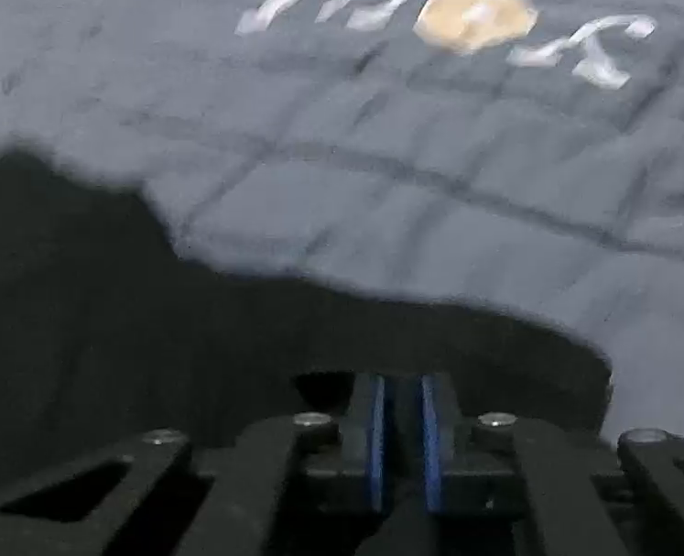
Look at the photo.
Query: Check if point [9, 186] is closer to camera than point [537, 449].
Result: no
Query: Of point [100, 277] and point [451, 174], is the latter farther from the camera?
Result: yes
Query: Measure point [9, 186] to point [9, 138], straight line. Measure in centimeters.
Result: My estimate is 11.3 cm.
